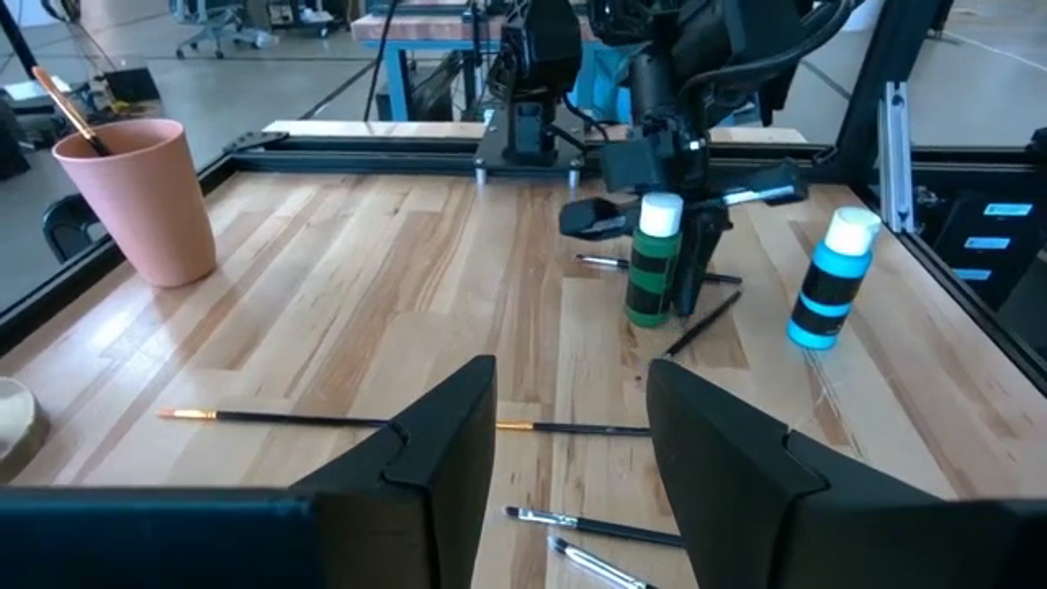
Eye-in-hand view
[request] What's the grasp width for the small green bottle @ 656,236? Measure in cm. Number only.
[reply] 3.0
